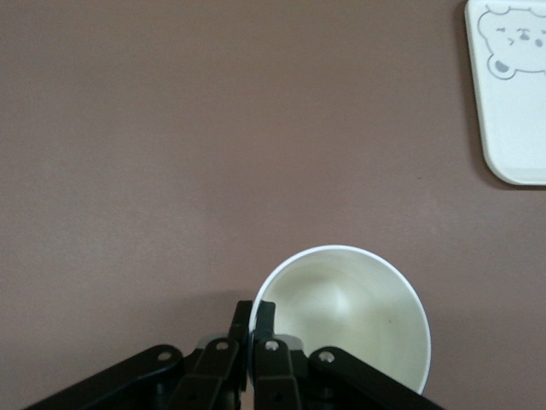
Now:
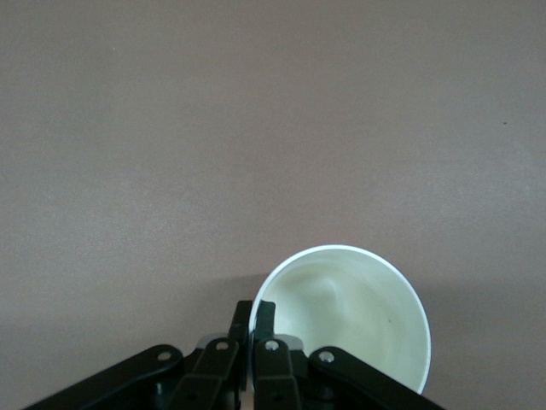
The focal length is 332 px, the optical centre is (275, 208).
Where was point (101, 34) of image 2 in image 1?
[110, 97]
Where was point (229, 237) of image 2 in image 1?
[203, 260]
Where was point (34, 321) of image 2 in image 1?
[45, 322]
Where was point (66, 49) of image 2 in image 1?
[82, 107]
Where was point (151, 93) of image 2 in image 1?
[147, 144]
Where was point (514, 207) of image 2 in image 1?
[425, 243]
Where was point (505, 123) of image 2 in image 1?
[421, 177]
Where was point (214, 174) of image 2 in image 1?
[193, 210]
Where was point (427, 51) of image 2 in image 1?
[364, 119]
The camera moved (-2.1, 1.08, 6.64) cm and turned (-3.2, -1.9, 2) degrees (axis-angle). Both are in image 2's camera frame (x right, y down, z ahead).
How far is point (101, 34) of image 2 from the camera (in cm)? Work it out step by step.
Same point in image 1: (110, 97)
Lens distortion: small
Without the rotation = (110, 97) rotated by (3.2, 1.9, -2) degrees = (116, 84)
Shift in y = 84 - 34 = 50 px
Pixels from centre = 84 - 208 = -124 px
Depth = (focal length * move down - pixels from centre * move ahead) / shift = (332 * 1.08 - (-124) * 6.64) / 50 = (358.56 - (-823.36)) / 50 = 1181.92 / 50 = 23.6 cm
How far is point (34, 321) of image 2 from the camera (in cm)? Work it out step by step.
Same point in image 1: (45, 322)
Lens distortion: small
Without the rotation = (45, 322) rotated by (3.2, 1.9, -2) degrees = (68, 307)
Shift in x = 68 - 34 = 34 px
Pixels from centre = 68 - 275 = -207 px
Depth = (focal length * move right - pixels from centre * move ahead) / shift = (332 * (-2.1) - (-207) * 6.64) / 34 = (-697.2 - (-1374.48)) / 34 = 677.28 / 34 = 19.9 cm
